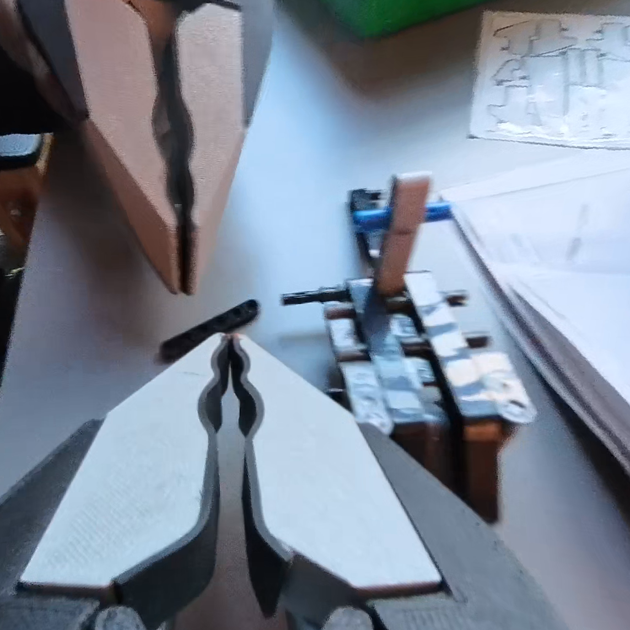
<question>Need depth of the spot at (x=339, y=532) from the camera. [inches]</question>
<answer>Somewhere near 2.7 inches.</answer>
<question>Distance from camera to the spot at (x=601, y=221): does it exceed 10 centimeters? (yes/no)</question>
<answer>yes</answer>
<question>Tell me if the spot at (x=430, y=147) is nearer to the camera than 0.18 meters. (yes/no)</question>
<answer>no</answer>
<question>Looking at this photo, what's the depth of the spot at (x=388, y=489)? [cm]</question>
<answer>Around 8.0 centimeters.</answer>
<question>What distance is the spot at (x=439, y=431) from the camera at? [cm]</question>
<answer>Depth: 10.9 centimeters.</answer>
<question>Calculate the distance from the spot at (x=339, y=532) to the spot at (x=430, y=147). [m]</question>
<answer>It's about 0.233 meters.</answer>
